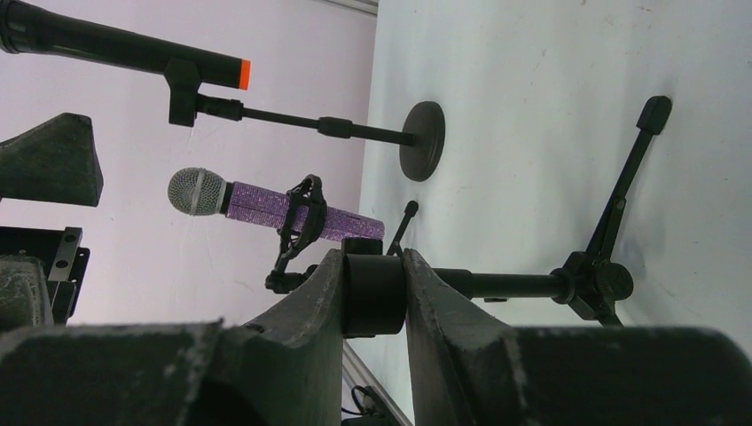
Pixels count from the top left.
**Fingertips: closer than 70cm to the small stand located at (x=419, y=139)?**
Yes.

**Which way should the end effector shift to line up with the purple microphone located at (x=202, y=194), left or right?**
Left.

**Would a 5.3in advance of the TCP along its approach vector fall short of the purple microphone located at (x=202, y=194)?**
Yes.

